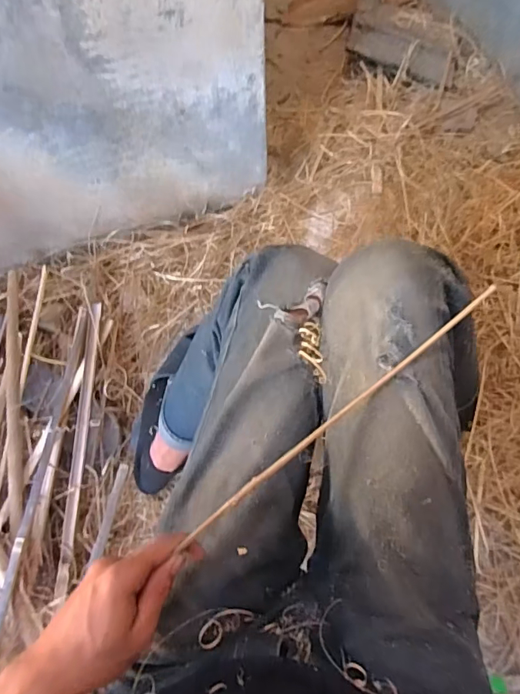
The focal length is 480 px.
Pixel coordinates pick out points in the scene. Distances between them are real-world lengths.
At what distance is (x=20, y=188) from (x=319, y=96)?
77.0cm

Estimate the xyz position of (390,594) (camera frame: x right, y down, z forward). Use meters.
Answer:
(0.108, 0.204, 0.395)

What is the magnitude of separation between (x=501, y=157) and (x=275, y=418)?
0.956m

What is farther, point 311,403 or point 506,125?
point 506,125

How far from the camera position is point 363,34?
4.028 ft

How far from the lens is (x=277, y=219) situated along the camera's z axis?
1039mm

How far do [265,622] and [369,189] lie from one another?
92.7 centimetres

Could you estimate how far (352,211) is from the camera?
1077mm

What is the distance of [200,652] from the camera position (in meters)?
0.417

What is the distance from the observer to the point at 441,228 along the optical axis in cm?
102.5

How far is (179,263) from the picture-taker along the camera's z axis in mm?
1004

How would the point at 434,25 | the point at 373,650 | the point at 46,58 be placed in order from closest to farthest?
the point at 373,650 → the point at 46,58 → the point at 434,25

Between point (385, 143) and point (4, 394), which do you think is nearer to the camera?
point (4, 394)

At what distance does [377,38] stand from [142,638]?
4.560 ft

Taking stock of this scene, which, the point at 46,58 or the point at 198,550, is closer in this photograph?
the point at 198,550

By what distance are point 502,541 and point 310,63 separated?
1214 mm

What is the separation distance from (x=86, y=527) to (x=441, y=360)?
67.5cm

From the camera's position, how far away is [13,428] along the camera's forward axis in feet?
2.824

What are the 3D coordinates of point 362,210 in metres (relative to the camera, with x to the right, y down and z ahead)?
(0.231, -0.307, 1.076)

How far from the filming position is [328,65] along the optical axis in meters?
1.273

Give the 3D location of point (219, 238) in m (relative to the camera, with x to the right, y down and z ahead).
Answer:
(-0.086, -0.233, 1.023)

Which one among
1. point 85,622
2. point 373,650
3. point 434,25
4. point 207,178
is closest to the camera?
point 85,622

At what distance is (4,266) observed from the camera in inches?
39.72
